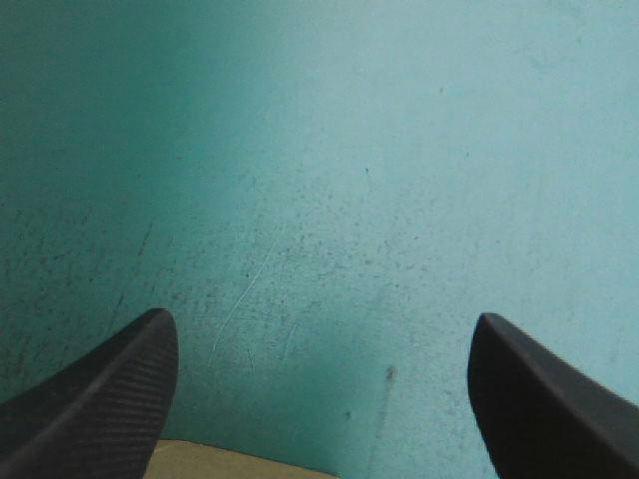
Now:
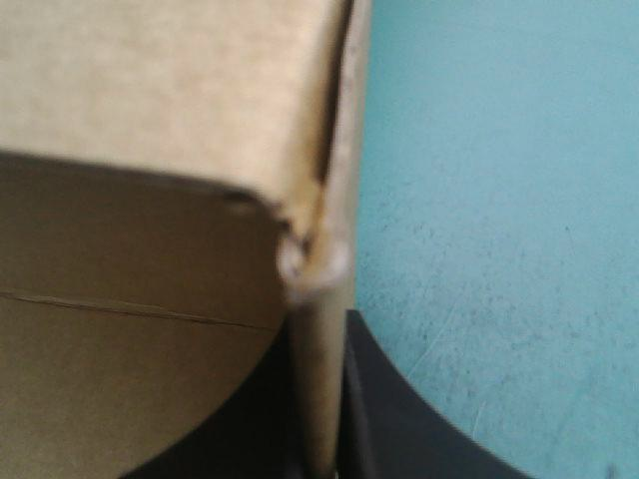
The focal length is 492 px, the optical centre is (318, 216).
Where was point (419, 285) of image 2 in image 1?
[242, 229]
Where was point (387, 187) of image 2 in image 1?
[213, 139]
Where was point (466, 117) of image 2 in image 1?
[284, 66]
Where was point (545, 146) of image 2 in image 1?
[352, 93]
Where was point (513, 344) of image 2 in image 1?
[319, 272]
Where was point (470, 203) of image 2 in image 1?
[287, 150]
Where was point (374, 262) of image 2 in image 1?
[202, 212]
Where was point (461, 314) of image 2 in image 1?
[278, 251]
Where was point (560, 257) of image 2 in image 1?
[359, 195]
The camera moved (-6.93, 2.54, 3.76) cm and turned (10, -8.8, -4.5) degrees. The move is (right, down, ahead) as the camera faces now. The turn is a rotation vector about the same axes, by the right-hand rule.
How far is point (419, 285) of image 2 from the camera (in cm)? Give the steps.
Same point in image 1: (242, 229)
Lens distortion: small
With the camera's turn undone = (242, 229) rotated by (-10, 8.8, 4.5) degrees = (313, 312)
Parallax in x = 313 - 419 = -106 px
Pixels from centre = 313 - 318 = -5 px
Depth = (focal length · move right - pixels from centre · move ahead) / parallax = (492 · (-6.93) - (-5) · 3.76) / (-106) = (-3409.56 - (-18.8)) / (-106) = -3390.76 / (-106) = 32.0 cm
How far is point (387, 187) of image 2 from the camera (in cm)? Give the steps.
Same point in image 1: (213, 139)
Lens distortion: small
With the camera's turn undone = (213, 139) rotated by (-10, 8.8, 4.5) degrees = (294, 221)
Parallax in x = 294 - 387 = -93 px
Pixels from centre = 294 - 318 = -24 px
Depth = (focal length · move right - pixels from centre · move ahead) / parallax = (492 · (-6.93) - (-24) · 3.76) / (-93) = (-3409.56 - (-90.24)) / (-93) = -3319.32 / (-93) = 35.7 cm
